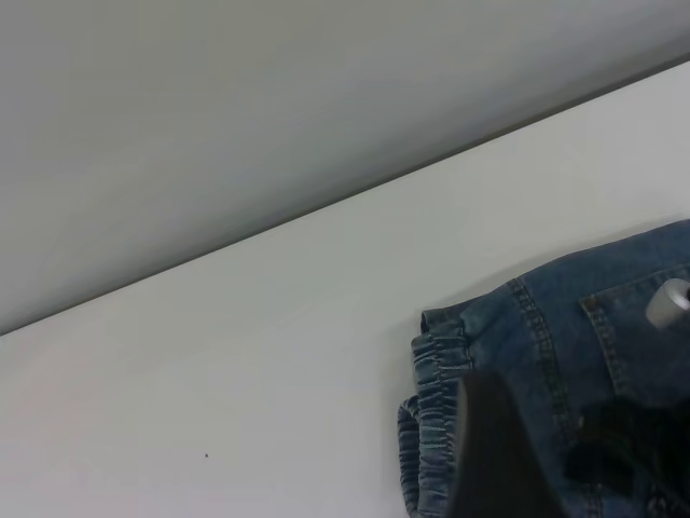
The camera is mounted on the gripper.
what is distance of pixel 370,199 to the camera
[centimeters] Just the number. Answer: 57.0
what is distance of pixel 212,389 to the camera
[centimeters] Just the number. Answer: 50.8
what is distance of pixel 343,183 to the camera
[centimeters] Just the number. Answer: 62.2
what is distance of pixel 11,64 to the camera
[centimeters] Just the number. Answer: 40.0
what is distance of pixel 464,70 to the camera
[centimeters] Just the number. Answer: 54.5
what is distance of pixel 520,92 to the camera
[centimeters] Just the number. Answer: 59.4
